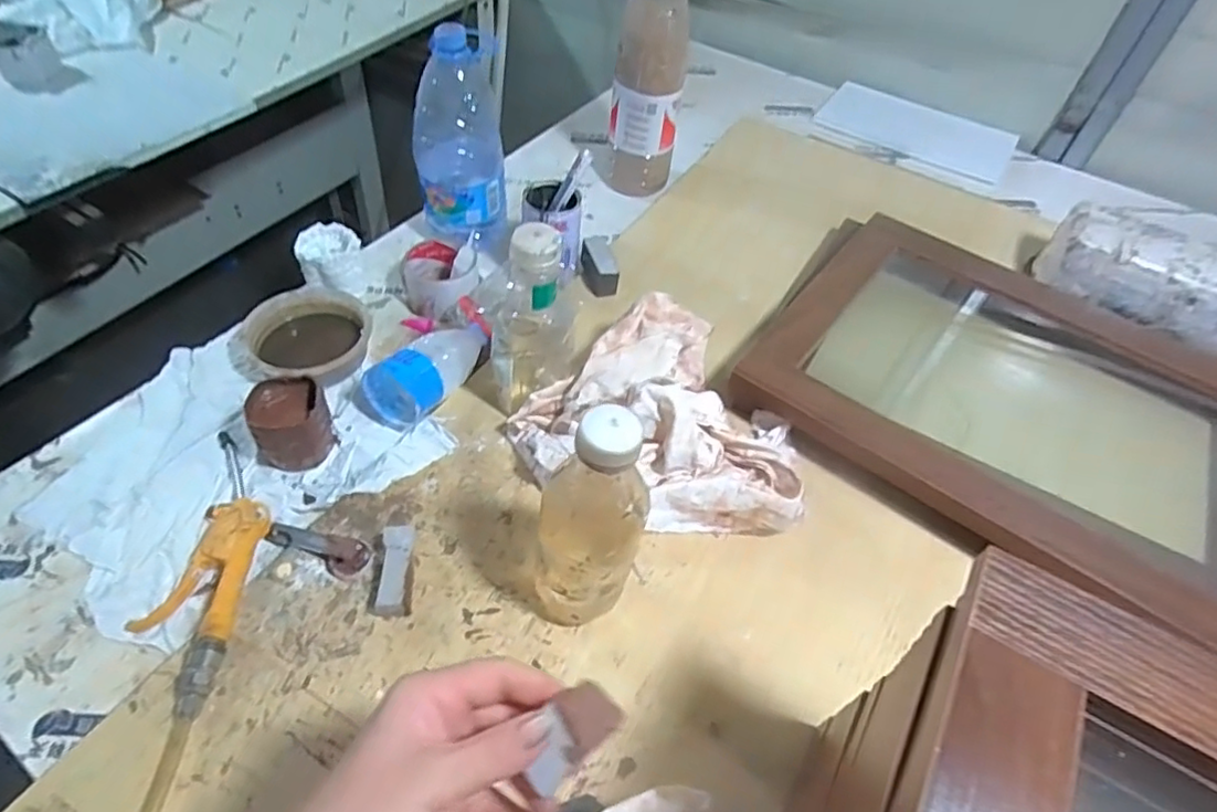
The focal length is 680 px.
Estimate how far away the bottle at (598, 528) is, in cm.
47.8
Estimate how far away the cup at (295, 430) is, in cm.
62.4
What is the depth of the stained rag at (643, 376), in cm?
61.0
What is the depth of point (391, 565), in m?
0.529
